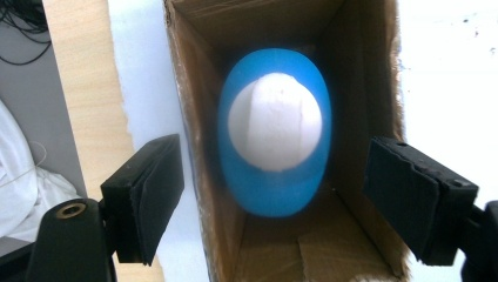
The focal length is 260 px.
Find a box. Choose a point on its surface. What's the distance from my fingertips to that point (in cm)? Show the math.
Where the fingertips would meet: pixel (271, 158), depth ≈ 11.4 cm
Box: pixel (334, 243), depth ≈ 15.4 cm
Forward = object depth − fingertip depth = 15.4 − 11.4 = 4.0 cm
Right of the fingertips ≈ 4.2 cm
Down from the fingertips ≈ 5.5 cm
Straight-line distance = √(forward² + right² + down²) = √(4.0² + 4.2² + 5.5²) = 8.0 cm
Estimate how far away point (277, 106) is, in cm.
7.8
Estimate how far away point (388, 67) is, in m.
0.112
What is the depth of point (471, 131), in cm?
26.4
